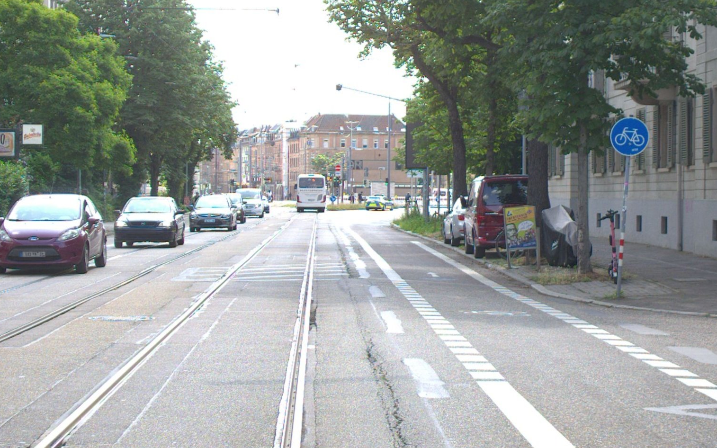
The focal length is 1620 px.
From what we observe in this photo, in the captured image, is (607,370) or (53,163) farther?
(53,163)

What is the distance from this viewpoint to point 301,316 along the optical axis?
1993 cm

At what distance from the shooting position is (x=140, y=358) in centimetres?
1484

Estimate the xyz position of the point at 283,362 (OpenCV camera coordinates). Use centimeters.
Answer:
(-67, 123, 1448)

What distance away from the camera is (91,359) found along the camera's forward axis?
14.6 meters

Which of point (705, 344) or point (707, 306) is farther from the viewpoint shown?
point (707, 306)

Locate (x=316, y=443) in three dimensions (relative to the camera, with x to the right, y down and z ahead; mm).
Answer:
(-256, 1321, 9835)

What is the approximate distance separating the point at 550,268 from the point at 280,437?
2366cm

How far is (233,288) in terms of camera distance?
84.3 feet

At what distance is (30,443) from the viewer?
979 centimetres

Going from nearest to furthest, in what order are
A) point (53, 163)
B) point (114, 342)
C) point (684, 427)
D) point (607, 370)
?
point (684, 427), point (607, 370), point (114, 342), point (53, 163)

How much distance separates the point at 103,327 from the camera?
59.0 ft

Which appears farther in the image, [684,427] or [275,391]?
[275,391]

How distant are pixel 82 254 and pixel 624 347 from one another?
15.1 meters

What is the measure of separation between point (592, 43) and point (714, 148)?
34.4 feet

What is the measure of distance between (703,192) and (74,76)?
114 feet

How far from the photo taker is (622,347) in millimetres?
16419

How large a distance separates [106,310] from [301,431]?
10262mm

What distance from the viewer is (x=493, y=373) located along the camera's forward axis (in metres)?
13.8

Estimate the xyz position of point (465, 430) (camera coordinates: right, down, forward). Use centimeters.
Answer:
(68, 131, 1034)

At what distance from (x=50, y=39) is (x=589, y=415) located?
59.7 meters

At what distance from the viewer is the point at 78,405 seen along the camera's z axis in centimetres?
1155

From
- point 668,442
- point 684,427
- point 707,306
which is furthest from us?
point 707,306
